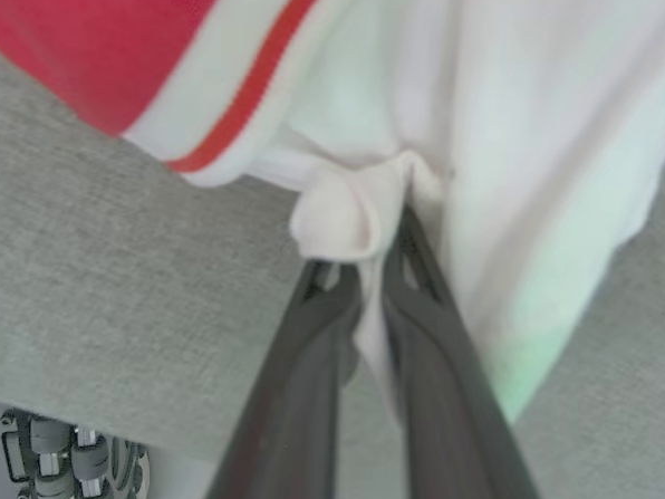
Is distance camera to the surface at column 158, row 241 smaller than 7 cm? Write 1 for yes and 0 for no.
0

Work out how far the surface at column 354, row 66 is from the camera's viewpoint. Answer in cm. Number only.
9.9

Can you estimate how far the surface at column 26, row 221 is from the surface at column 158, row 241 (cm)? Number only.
2.7

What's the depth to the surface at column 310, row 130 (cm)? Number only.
10.2

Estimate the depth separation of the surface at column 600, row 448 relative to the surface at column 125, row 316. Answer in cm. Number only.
4.1

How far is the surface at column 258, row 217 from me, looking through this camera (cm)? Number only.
12.1

